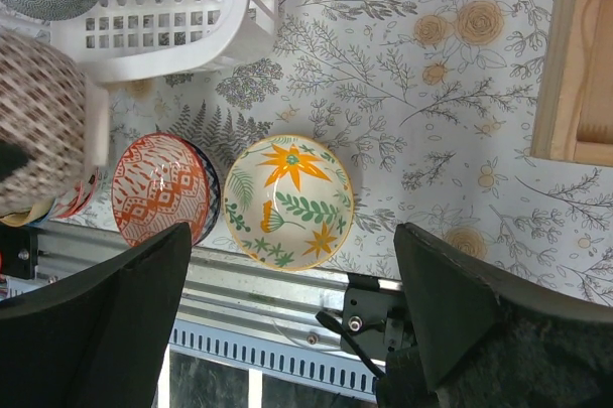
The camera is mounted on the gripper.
**Question:** What direction, left or right, puts the gripper in line with the floral cloth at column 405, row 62?
A. right
B. left
**Answer:** A. right

**Question:** remaining fingertip advance to the grey bowl at column 63, row 0?
A. 28 cm
B. 45 cm
**Answer:** A. 28 cm

**Question:** Relative to the gripper, is the grey bowl at column 63, row 0 on the left?
A. Yes
B. No
**Answer:** A. Yes

**Question:** gripper pushed 30 cm where it points... still short of the flowered bowl at column 286, row 191?
A. Yes
B. No
**Answer:** B. No

